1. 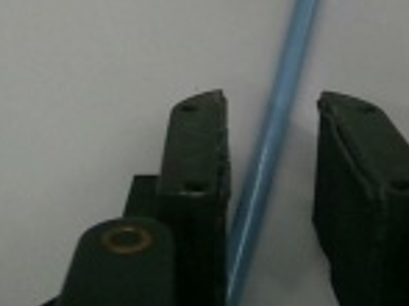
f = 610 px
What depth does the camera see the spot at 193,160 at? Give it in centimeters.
approximately 7.8 centimeters
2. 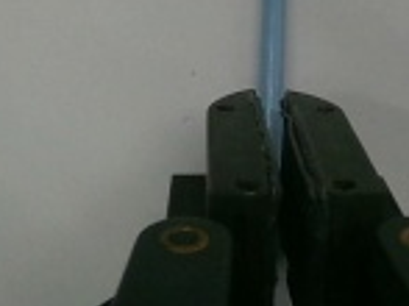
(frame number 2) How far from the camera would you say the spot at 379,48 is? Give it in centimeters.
approximately 11.7 centimeters
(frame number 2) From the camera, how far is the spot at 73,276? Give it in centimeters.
approximately 10.8 centimeters
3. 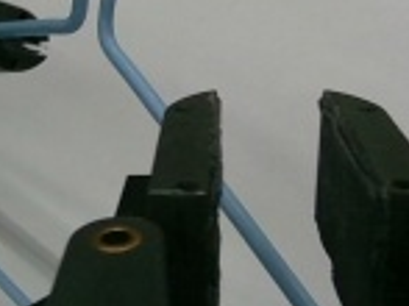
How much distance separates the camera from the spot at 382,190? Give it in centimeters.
approximately 6.9 centimeters
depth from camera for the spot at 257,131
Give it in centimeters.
approximately 29.1 centimeters
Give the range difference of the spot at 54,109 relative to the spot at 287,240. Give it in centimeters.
approximately 4.6 centimeters
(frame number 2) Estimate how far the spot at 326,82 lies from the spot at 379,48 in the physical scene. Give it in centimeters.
approximately 1.3 centimeters
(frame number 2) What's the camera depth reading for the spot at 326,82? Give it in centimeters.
approximately 11.6 centimeters
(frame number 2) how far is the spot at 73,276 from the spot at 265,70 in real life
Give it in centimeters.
approximately 5.2 centimeters
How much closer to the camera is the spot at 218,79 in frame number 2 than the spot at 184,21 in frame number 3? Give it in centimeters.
22.4 centimeters
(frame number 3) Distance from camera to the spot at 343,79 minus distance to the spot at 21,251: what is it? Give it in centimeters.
approximately 5.9 centimeters
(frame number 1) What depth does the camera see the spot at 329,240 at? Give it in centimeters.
approximately 8.7 centimeters
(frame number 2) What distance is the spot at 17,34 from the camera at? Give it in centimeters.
approximately 12.1 centimeters
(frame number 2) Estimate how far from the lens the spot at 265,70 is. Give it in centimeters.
approximately 11.6 centimeters
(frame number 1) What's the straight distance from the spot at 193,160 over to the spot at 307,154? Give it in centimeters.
approximately 4.0 centimeters
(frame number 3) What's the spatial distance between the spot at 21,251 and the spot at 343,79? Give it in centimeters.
approximately 17.8 centimeters
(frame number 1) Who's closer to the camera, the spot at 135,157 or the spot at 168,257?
the spot at 168,257
